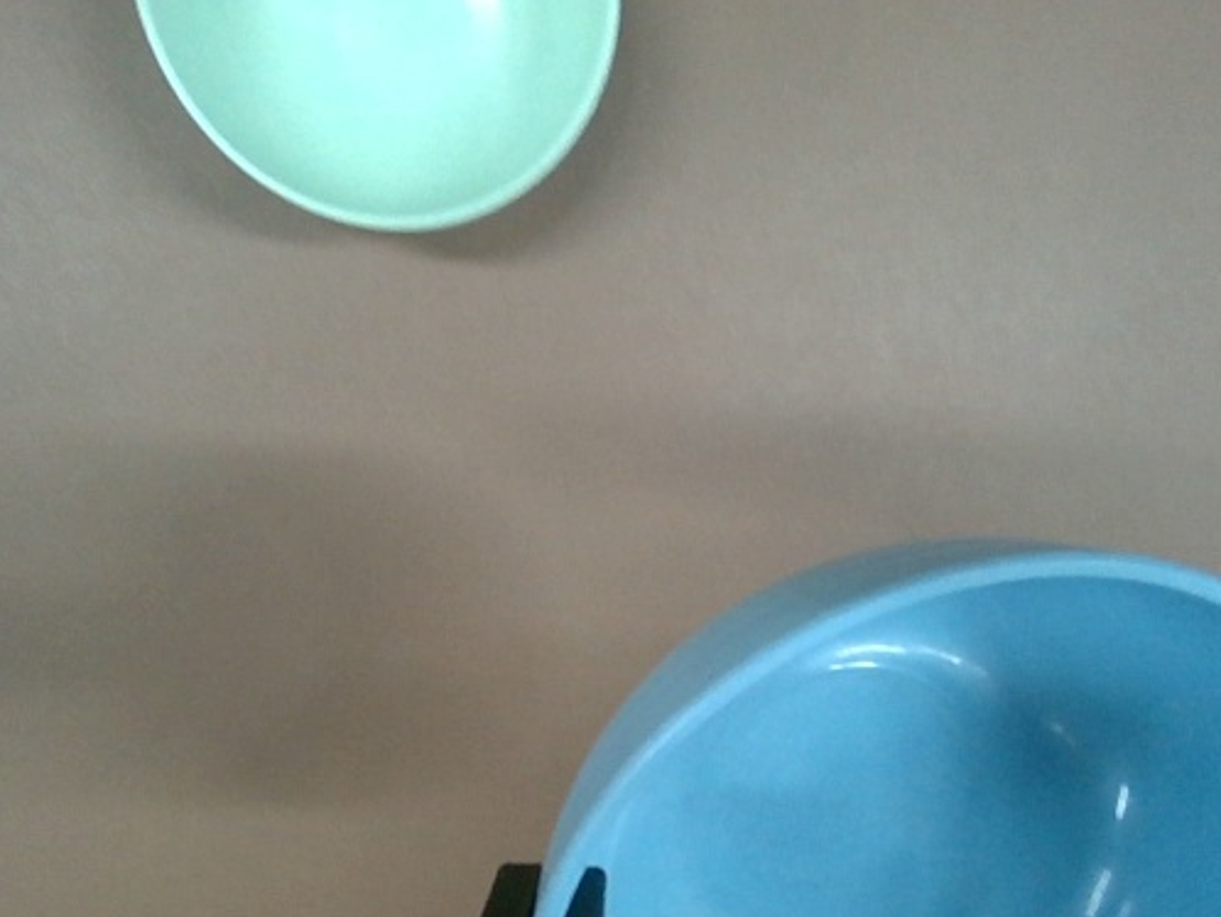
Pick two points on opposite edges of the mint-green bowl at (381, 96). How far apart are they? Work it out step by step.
Physical span ≈ 11.5 cm
Opposite edges: (192, 115), (592, 115)
Span in pixels = 592 - 192 = 400 px
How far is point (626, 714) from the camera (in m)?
0.143
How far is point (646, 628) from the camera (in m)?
0.392
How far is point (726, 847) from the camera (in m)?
0.189
